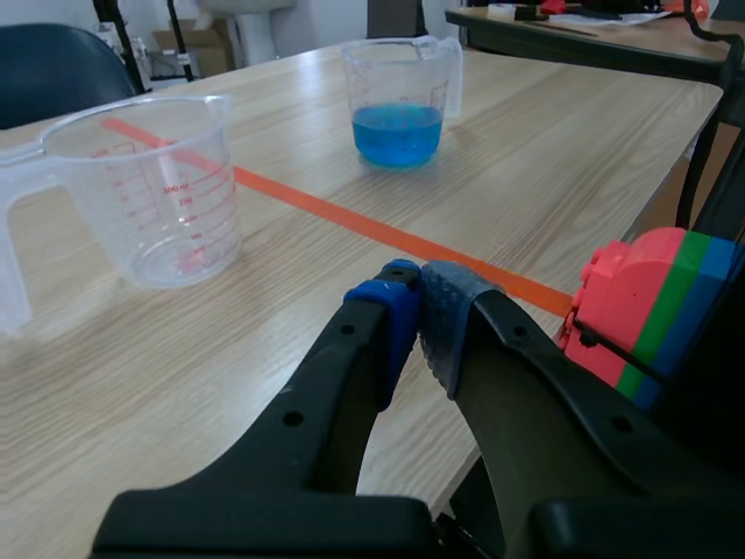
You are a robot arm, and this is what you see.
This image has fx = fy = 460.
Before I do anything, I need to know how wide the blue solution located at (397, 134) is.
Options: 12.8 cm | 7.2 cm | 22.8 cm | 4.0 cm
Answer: 7.2 cm
